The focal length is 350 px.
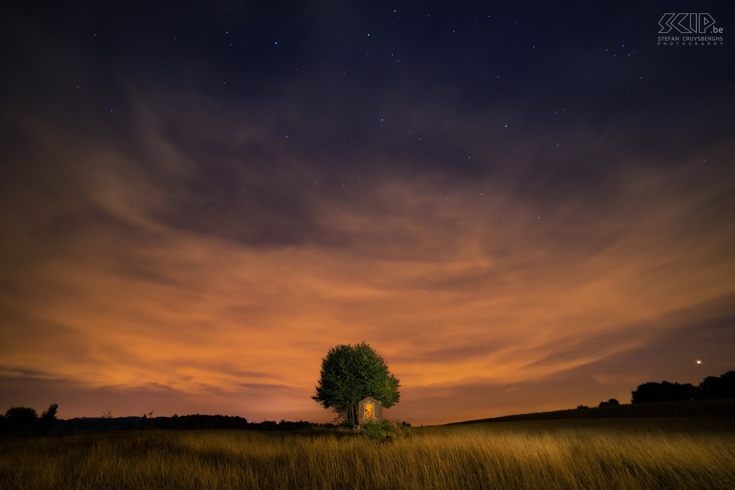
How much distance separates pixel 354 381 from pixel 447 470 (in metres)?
36.6

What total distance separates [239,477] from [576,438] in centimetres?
1816

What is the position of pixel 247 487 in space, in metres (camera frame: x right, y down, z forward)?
(-3.23, 6.66, 9.30)

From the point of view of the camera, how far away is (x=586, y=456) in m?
12.1

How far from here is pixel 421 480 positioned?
9.64 meters

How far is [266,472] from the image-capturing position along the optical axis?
444 inches

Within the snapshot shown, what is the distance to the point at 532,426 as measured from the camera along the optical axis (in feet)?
124

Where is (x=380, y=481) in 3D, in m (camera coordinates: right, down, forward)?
(0.36, 6.48, 9.31)

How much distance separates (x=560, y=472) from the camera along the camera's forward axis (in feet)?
32.4

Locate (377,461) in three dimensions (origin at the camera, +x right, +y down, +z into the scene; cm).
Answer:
(30, 680, 1065)

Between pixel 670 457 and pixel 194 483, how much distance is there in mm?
14742

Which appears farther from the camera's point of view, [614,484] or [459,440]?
[459,440]

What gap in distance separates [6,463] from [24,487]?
350 cm

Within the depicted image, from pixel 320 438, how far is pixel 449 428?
2267 centimetres

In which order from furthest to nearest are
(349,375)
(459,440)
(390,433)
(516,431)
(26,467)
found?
1. (349,375)
2. (516,431)
3. (390,433)
4. (459,440)
5. (26,467)

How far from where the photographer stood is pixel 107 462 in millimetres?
11702

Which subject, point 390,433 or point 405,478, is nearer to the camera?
point 405,478

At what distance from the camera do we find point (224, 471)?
11.1 meters

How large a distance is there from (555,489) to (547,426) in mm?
34595

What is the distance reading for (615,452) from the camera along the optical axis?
40.4ft

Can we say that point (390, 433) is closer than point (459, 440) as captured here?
No

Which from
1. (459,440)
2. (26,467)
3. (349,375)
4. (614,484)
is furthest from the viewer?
(349,375)

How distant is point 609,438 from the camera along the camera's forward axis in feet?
56.2
